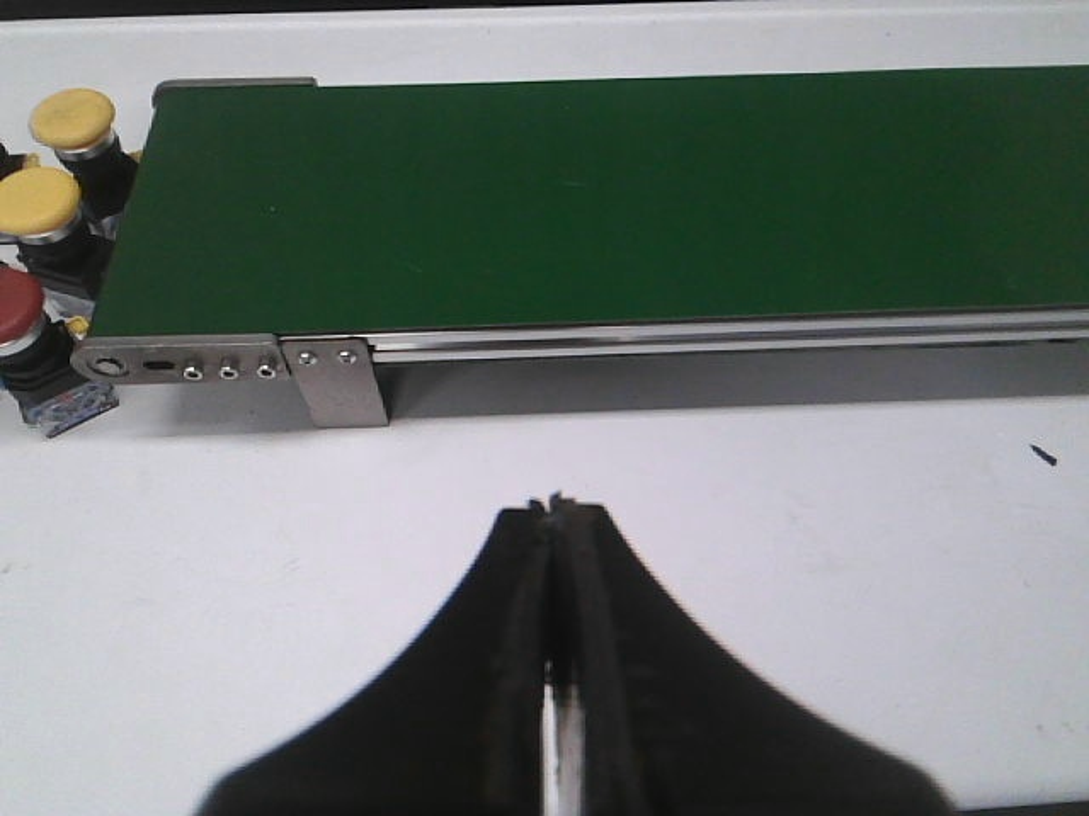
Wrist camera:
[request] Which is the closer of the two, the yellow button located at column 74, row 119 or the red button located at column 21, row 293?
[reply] The red button
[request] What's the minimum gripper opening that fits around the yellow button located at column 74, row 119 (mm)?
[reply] 36 mm
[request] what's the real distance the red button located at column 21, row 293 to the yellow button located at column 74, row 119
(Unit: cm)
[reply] 10.2 cm
